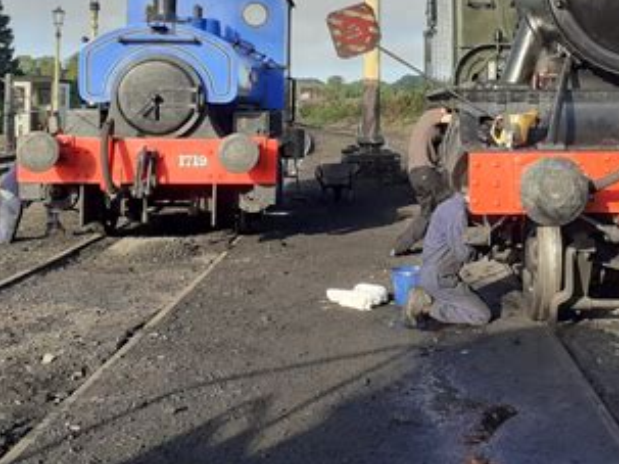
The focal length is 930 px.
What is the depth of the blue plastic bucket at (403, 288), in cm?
610.2
